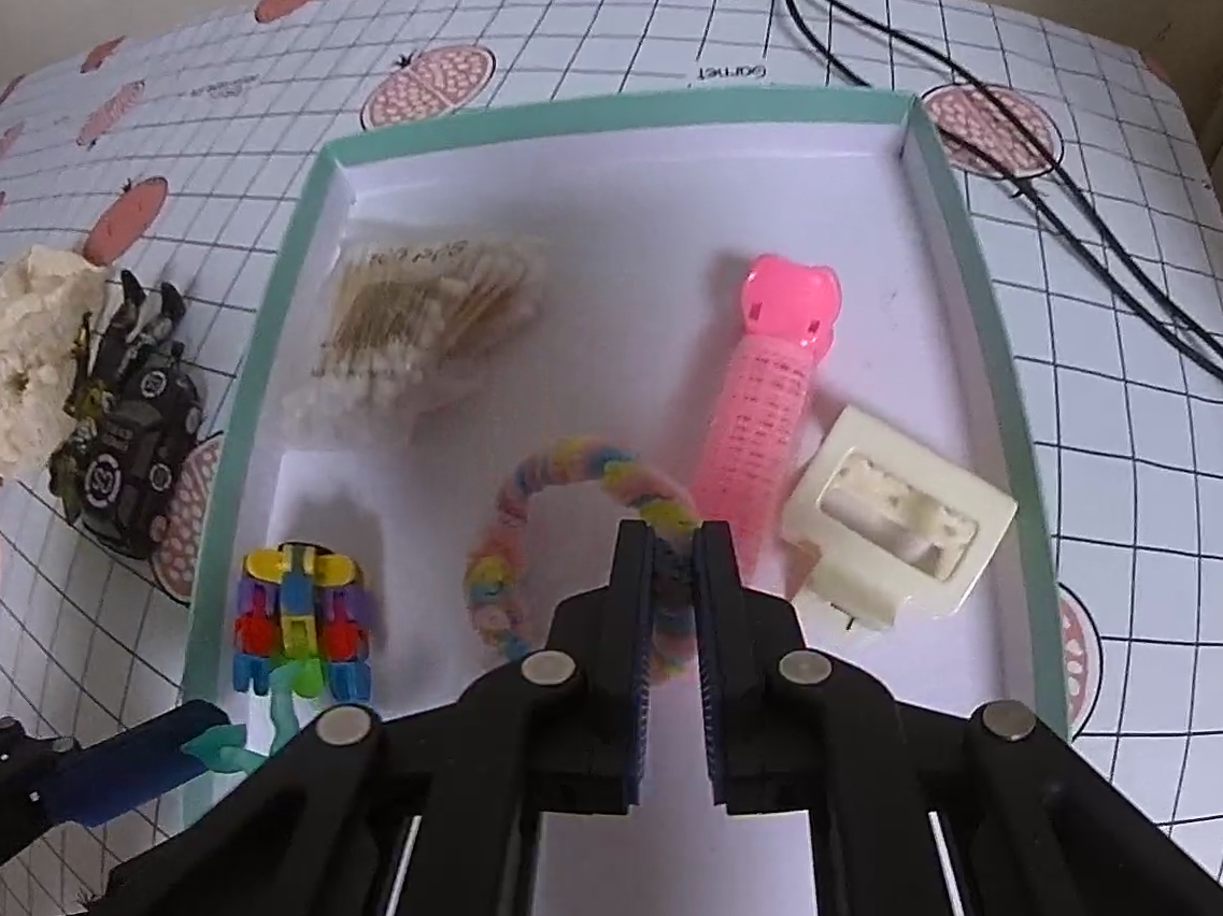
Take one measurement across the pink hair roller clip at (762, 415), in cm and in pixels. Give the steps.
Actual size ≈ 2.4 cm
Edge pixels: (714, 403), (801, 426)
Size in the image = √((801 - 714)² + (426 - 403)²) = 90 px
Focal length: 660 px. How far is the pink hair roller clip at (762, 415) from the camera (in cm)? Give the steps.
Depth = focal length · actual size / size in the image = 660 · 2.4 / 90 = 17.6 cm
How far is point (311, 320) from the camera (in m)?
0.21
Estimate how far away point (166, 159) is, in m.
0.29
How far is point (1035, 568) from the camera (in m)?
0.14
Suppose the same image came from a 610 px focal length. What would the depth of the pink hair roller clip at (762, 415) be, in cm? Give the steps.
Depth = focal length · actual size / size in the image = 610 · 2.4 / 90 = 16.3 cm
